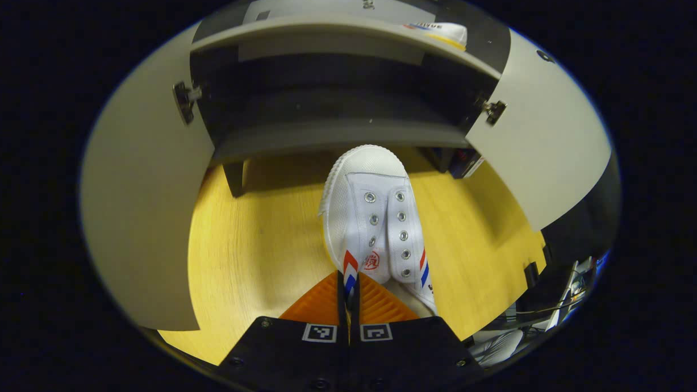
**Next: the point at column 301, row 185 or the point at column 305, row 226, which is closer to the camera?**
the point at column 305, row 226

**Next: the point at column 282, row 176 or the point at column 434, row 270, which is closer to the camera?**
the point at column 434, row 270

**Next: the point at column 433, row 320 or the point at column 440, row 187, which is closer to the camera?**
the point at column 433, row 320

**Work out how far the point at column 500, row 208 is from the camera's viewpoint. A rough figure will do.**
290 millimeters

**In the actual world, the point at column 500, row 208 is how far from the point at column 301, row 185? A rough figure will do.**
404 millimeters

